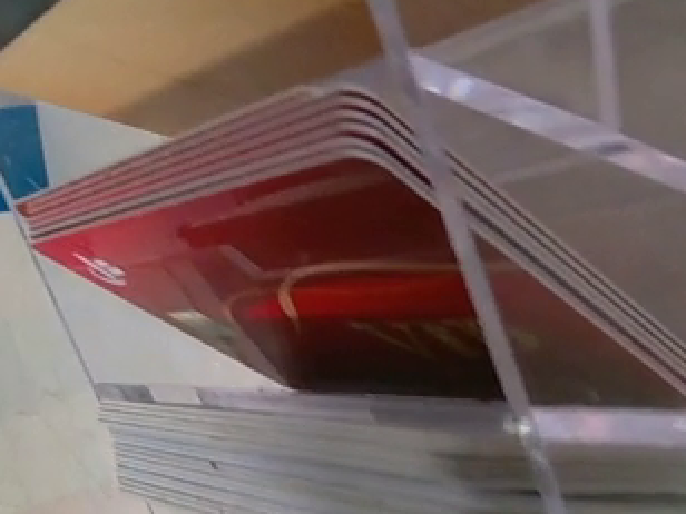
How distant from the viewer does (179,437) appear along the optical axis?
124mm

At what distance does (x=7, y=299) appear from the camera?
360mm

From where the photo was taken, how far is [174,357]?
0.831 feet

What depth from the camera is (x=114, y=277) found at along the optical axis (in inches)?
5.11

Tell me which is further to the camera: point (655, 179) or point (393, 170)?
point (655, 179)

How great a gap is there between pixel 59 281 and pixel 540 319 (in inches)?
9.84

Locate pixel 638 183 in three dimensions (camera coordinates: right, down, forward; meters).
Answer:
(0.042, -0.011, 0.121)

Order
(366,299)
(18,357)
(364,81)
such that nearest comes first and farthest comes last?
1. (364,81)
2. (366,299)
3. (18,357)

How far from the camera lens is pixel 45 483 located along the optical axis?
37.5 cm

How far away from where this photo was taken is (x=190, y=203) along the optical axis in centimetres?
10.1

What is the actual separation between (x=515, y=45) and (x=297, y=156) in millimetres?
63

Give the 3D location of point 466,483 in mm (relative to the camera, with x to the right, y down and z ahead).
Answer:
(12, 22, 82)

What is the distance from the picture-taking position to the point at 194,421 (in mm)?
120

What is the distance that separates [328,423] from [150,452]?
48 mm

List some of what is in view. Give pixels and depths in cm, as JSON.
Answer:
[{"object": "red cards", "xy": [339, 272], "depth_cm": 9.5}]

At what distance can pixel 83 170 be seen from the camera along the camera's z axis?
273 mm

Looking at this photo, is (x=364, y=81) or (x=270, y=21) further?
(x=270, y=21)
